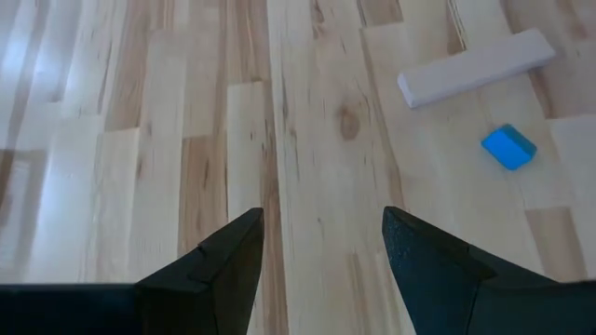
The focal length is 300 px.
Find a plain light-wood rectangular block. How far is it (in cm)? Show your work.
Pixel: (522, 51)
Edges: (402, 91), (547, 43)
Span in pixels = sqrt((547 - 402)^2 + (91 - 43)^2) = 153 px
True span: about 12.6 cm
Depth = focal length * true span / span in pixels = 300 * 12.6 / 153 = 24.7 cm
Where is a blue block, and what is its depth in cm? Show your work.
Pixel: (506, 143)
Edges: (494, 131), (525, 162)
Span in pixels = sqrt((525 - 494)^2 + (162 - 131)^2) = 44 px
True span: about 3.1 cm
Depth = focal length * true span / span in pixels = 300 * 3.1 / 44 = 21.1 cm
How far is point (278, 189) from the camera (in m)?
0.254
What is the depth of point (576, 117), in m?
0.239
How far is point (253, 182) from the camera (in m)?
0.259
